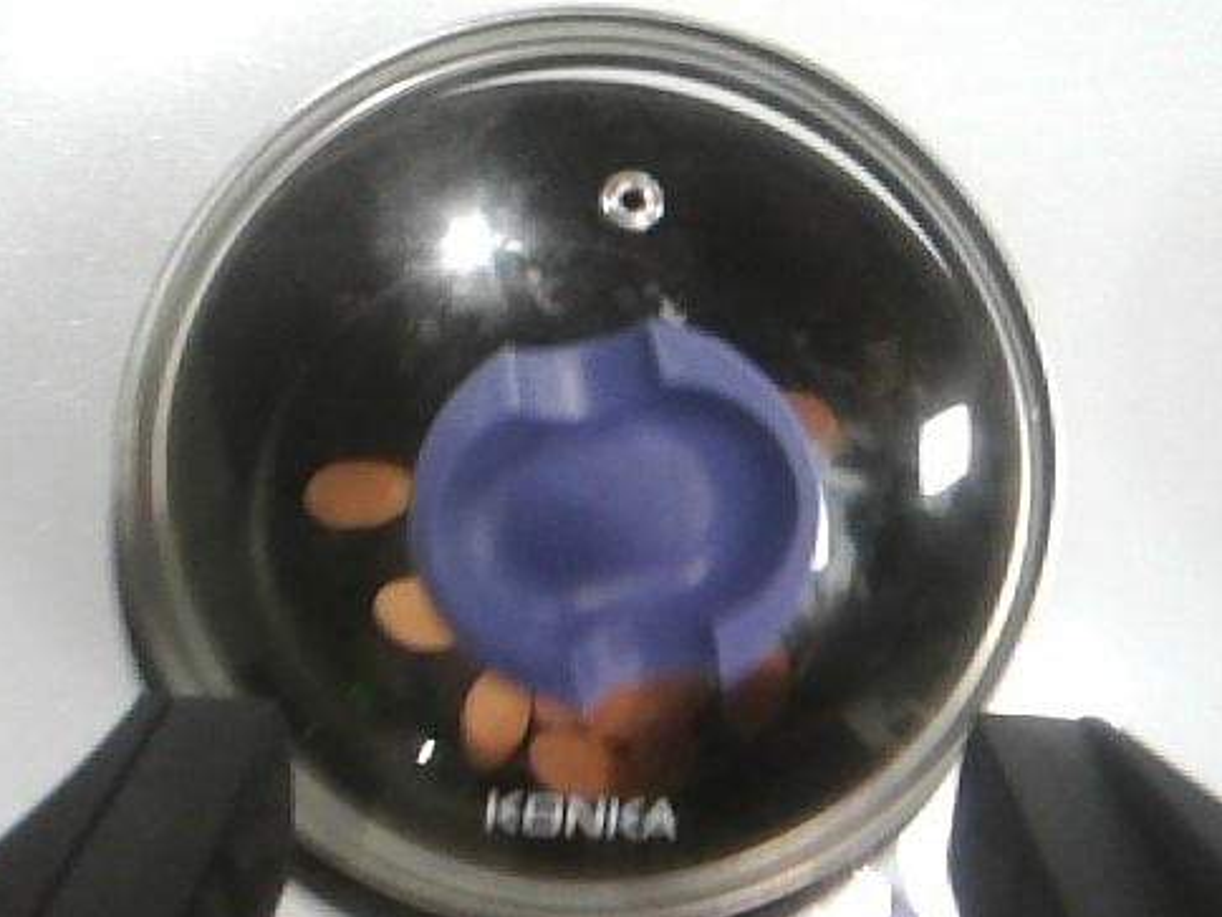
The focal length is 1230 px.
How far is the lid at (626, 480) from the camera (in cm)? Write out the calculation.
Actual size: about 16.7 cm
Opposite edges: (128, 423), (1043, 529)
Apparent size = sqrt((1043 - 128)^2 + (529 - 423)^2) = 921 px
Depth = focal length * actual size / apparent size = 1230 * 16.7 / 921 = 22.3 cm
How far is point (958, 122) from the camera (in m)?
0.328
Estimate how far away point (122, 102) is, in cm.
30.6
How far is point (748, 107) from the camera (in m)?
0.227
